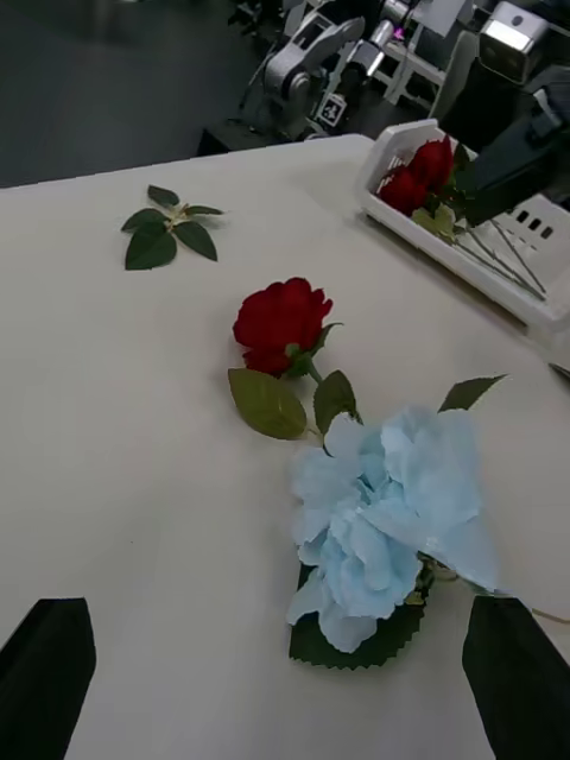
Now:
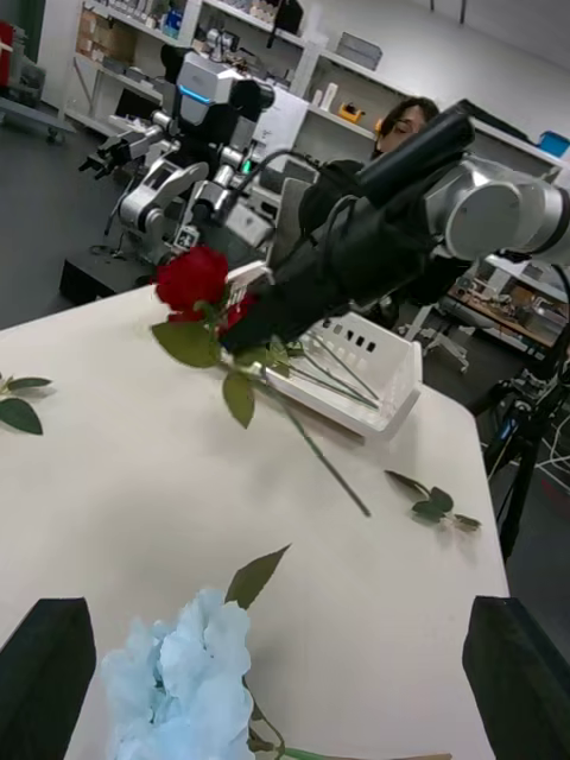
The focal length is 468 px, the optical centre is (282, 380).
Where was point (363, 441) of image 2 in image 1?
[527, 330]
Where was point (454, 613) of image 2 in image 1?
out of view
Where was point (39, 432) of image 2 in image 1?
[215, 259]
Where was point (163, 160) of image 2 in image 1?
[315, 14]
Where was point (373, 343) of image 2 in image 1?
[550, 229]
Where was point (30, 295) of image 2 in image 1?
hidden
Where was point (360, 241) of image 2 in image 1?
out of view
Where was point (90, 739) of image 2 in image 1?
[273, 521]
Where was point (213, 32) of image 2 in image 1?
out of view
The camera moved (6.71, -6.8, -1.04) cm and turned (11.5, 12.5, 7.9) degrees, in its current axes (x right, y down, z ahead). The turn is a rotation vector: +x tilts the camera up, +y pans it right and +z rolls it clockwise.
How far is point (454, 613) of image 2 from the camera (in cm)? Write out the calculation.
Match in image 1: out of view, so can't triangulate
Depth ≈ 51.0 cm
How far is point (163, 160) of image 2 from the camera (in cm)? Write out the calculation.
Match in image 1: (315, 14)
Lens distortion: too large to triangulate
Depth ≈ 213.9 cm
